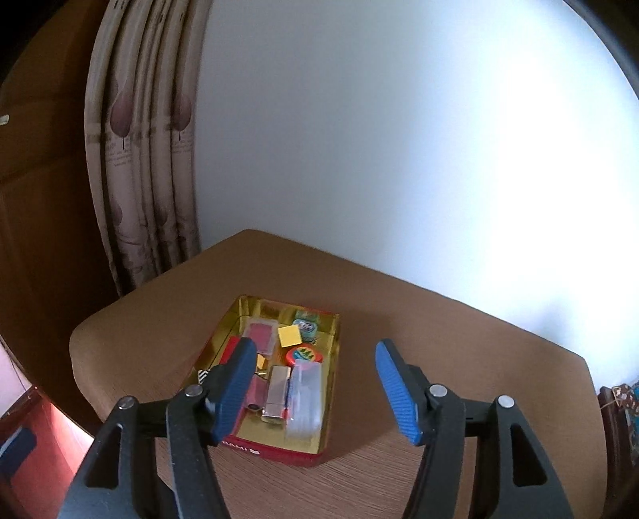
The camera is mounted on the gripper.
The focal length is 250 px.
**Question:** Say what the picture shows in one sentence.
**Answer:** A gripper with blue-padded fingers is positioned over a brown surface holding an open red and gold box full of small assorted objects.

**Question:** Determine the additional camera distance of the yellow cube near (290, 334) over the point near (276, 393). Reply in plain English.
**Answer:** Close to 9.2 centimeters.

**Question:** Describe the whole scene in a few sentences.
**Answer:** A brown surface with rounded corners stands against a pale wall, and on it sits a red and gold open box holding small items, including a yellow block and a translucent plastic container. Two dark gripper fingers with blue pads reach in from the bottom of the picture. A patterned curtain hangs on the left beside a brown surface.

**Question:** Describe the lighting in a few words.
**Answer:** Uneven, with a bright glare on the wall at right and dark edges.

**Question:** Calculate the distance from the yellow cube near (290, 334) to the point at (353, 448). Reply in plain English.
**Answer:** It comes to 19.8 centimeters.

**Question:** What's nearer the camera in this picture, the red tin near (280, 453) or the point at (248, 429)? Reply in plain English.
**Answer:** The red tin near (280, 453), I think.

